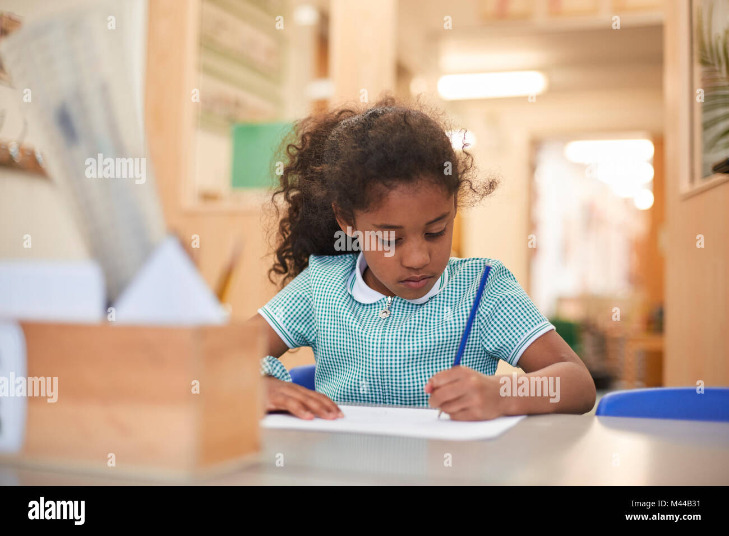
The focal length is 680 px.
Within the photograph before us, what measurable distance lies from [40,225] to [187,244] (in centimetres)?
52

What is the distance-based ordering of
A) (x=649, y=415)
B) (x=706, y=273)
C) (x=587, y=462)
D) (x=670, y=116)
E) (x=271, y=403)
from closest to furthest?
(x=587, y=462)
(x=271, y=403)
(x=649, y=415)
(x=706, y=273)
(x=670, y=116)

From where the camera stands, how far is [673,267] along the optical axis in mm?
2383

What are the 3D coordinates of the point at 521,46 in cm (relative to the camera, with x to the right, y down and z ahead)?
(108, -153, 471)

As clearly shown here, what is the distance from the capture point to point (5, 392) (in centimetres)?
50

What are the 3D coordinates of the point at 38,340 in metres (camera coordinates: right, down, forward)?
(-0.23, 0.05, 0.48)

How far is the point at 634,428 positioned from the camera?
76 cm

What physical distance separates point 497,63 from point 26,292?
16.5 ft

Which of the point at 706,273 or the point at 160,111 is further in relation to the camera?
the point at 160,111

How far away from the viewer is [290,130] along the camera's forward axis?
1.69m

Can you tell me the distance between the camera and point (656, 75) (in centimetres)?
533

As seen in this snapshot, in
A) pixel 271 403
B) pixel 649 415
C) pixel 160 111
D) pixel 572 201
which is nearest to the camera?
pixel 271 403

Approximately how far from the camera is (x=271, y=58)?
118 inches

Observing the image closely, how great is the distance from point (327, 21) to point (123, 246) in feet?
8.48

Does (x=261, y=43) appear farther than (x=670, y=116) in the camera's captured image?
Yes

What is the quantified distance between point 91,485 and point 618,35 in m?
4.63

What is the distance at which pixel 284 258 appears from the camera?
153cm

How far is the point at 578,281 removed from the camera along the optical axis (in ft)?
30.7

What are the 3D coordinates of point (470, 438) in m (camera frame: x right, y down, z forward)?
(0.10, 0.16, 0.64)

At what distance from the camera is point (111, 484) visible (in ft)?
1.44

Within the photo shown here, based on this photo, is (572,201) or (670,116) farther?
(572,201)

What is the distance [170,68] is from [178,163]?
415 mm

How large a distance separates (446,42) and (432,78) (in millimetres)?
525
